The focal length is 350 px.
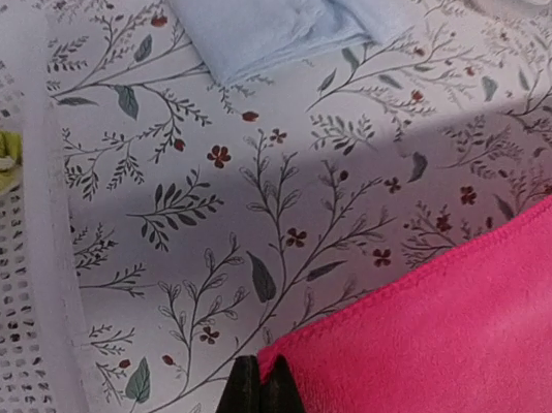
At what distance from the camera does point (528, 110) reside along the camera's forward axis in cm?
28.5

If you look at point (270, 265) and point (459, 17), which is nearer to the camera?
point (270, 265)

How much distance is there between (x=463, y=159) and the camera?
0.863 feet

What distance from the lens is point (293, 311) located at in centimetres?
22.5

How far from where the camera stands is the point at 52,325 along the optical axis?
116mm

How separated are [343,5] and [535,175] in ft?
0.763

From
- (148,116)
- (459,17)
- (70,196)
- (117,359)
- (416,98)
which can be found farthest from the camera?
(459,17)

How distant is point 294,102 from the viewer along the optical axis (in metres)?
0.263

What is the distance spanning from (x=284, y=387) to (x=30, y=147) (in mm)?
144

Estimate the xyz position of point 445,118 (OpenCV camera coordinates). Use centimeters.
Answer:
(14.5, -7.4, 27.2)

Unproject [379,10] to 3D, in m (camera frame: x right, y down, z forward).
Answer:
(0.090, -0.164, 0.258)

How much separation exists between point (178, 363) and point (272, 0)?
0.940 ft

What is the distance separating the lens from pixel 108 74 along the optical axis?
0.260 metres

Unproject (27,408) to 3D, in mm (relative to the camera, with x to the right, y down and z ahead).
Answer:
(-179, 151, 184)

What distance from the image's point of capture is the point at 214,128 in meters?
0.253

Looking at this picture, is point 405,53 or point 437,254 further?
point 405,53

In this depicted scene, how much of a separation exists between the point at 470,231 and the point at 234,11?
0.258m

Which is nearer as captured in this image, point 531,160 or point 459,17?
point 531,160

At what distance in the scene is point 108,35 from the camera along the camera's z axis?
27.0 cm

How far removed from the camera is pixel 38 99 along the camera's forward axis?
139 millimetres

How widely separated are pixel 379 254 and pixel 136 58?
25.0 cm

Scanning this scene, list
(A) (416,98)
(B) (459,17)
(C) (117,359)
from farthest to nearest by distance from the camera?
(B) (459,17)
(A) (416,98)
(C) (117,359)

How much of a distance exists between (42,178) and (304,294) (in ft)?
0.558
